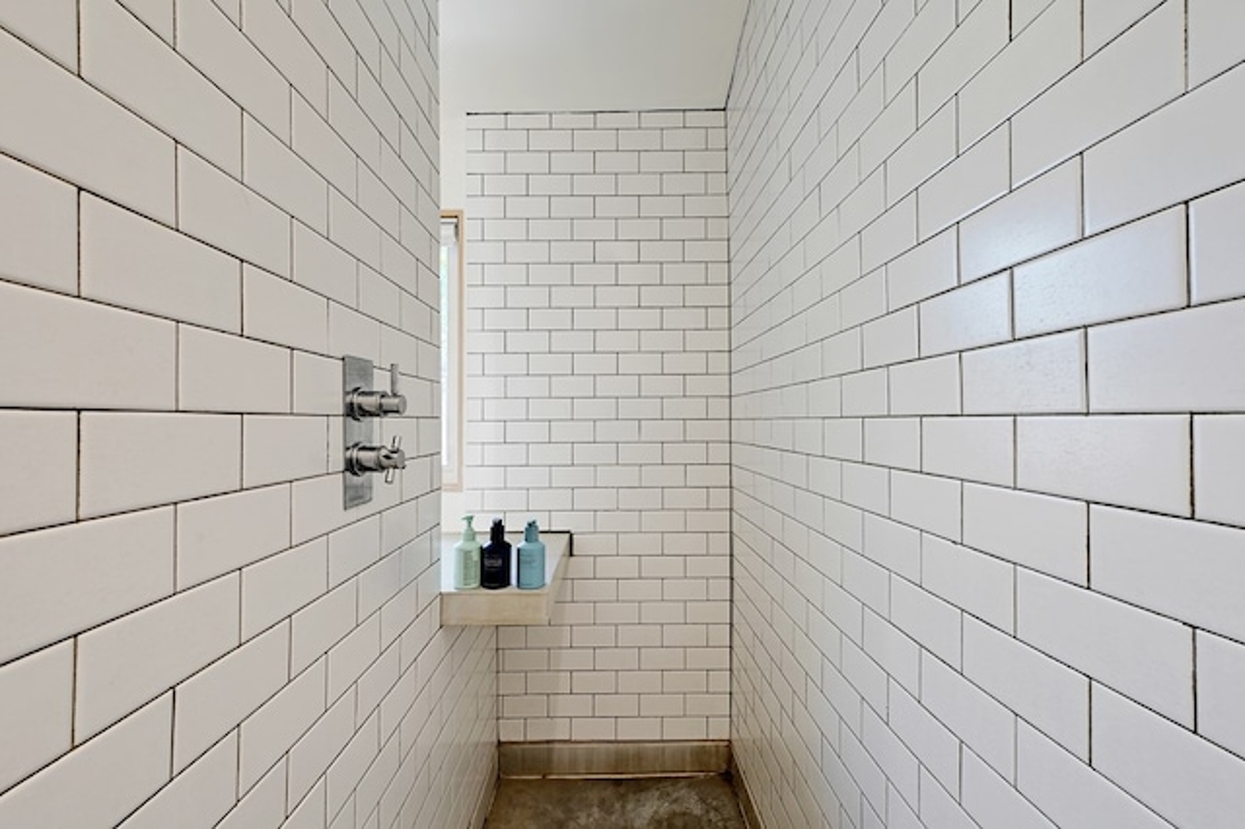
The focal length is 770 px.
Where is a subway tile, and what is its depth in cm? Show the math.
Position in the image: (1109, 643)
Opposite edges: (1016, 592), (1191, 687)
Size in pixels = sqrt((1191 - 1016)^2 + (687 - 592)^2) = 199 px
Actual size ≈ 15.5 cm
Distance = focal length * actual size / size in pixels = 770 * 15.5 / 199 = 60.0 cm
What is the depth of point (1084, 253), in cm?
61.7
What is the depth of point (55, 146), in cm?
54.9
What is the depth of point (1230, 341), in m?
0.526
